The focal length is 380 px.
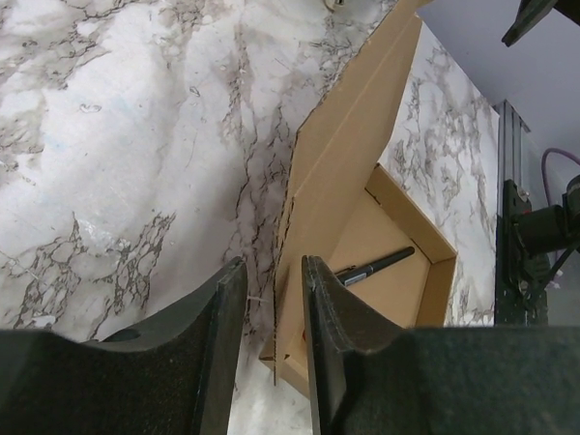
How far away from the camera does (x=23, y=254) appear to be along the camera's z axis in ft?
0.623

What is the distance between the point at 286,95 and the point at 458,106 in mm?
363

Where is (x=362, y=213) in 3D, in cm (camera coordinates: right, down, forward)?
(6.9, -0.4, 35.8)

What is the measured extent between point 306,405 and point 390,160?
0.886 ft

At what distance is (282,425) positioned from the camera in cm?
24.4

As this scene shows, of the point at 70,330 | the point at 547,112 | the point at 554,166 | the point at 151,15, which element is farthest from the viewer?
the point at 554,166

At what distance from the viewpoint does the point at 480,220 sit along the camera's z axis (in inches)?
20.10

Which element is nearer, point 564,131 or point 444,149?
point 444,149

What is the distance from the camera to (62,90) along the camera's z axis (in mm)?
227

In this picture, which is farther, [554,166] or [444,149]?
[554,166]

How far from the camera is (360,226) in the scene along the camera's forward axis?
0.348 meters

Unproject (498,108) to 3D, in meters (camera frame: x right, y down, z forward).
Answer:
(0.400, -0.209, 0.718)

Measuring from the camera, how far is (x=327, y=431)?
7.3 centimetres

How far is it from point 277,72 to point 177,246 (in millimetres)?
200

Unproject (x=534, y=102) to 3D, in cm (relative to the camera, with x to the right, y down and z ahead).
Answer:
(46.1, -21.6, 70.6)

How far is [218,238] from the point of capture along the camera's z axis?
26.0cm

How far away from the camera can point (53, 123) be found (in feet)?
0.718

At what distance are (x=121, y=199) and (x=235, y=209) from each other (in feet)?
0.257

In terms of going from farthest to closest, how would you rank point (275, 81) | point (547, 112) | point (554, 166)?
point (554, 166)
point (547, 112)
point (275, 81)

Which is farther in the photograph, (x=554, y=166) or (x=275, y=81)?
(x=554, y=166)

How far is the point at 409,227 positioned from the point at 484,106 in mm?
415

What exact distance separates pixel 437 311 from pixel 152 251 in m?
0.256

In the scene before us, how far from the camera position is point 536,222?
0.517 m
